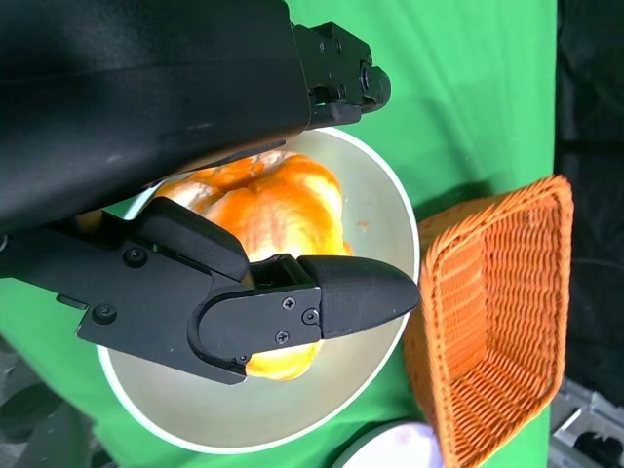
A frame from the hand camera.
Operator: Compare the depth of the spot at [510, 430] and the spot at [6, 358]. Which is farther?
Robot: The spot at [510, 430]
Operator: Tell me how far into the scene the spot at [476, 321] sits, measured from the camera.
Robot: About 46cm
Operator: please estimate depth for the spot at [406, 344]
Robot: About 41cm
